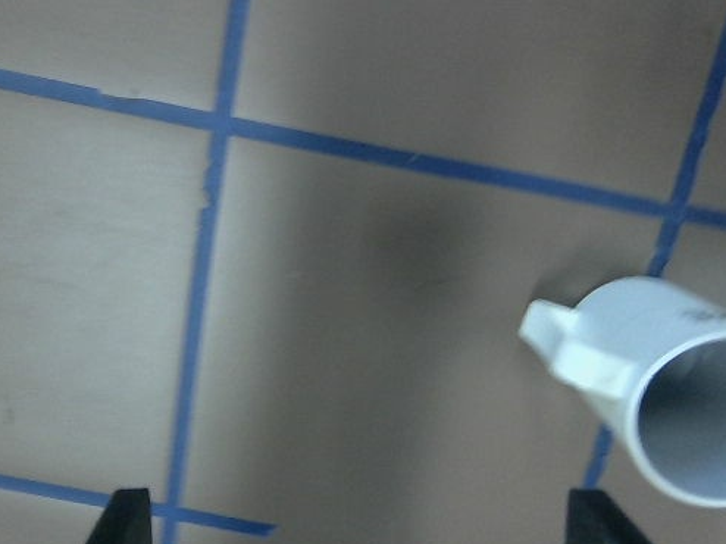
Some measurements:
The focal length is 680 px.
Tell me the sideways offset of the cup near x=628, y=369 relative to the end effector.
1) 12.5 centimetres to the right
2) 12.5 centimetres to the left
1
What forward advance puts the fingertips level with the cup near x=628, y=369?
1) 23.4 centimetres
2) 42.0 centimetres
3) 13.0 centimetres
3
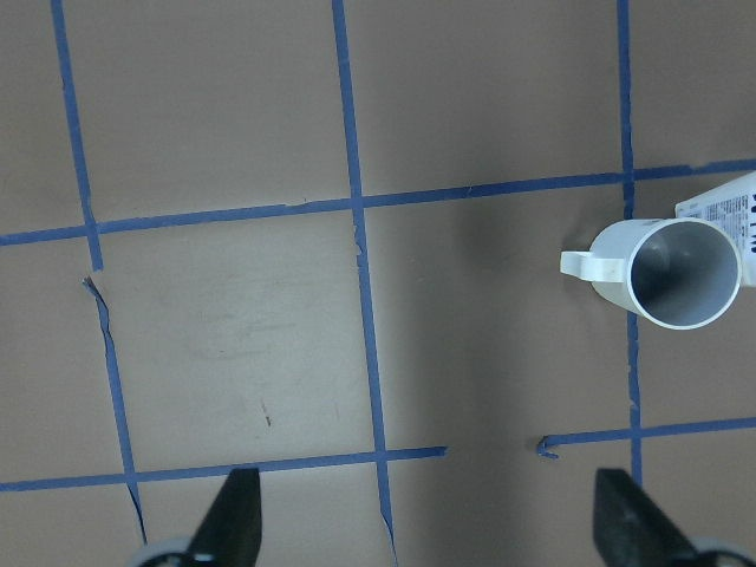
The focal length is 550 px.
Tell me the sideways offset of the cup near x=673, y=271 relative to the end effector.
1) 24.1 centimetres to the left
2) 24.1 centimetres to the right
2
What forward advance puts the fingertips level with the cup near x=673, y=271?
1) 32.7 centimetres
2) 50.1 centimetres
1
